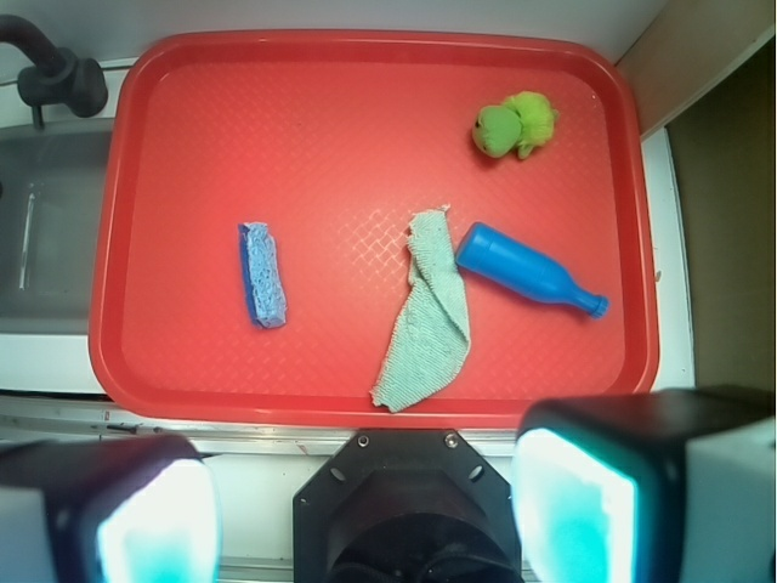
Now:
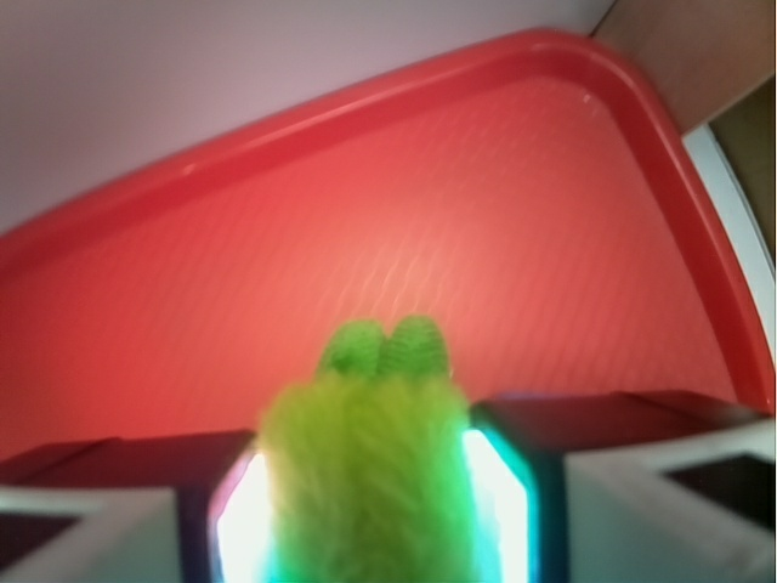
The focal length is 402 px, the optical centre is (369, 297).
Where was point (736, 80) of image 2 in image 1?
[676, 99]
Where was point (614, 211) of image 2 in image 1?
[583, 165]
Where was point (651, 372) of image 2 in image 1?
[570, 263]
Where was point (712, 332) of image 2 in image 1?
[619, 259]
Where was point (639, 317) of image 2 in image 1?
[574, 228]
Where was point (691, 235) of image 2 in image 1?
[625, 193]
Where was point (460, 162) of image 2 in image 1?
[501, 100]
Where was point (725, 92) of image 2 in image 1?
[669, 107]
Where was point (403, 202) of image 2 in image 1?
[459, 108]
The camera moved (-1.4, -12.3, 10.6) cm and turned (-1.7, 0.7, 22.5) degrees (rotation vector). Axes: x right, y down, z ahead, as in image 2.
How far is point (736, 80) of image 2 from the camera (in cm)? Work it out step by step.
In image 1: (676, 99)
Lens distortion: too large to triangulate
Estimated depth ≈ 14.5 cm
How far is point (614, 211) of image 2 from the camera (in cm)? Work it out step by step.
In image 1: (583, 165)
Lens distortion: too large to triangulate
Estimated depth ≈ 19.4 cm
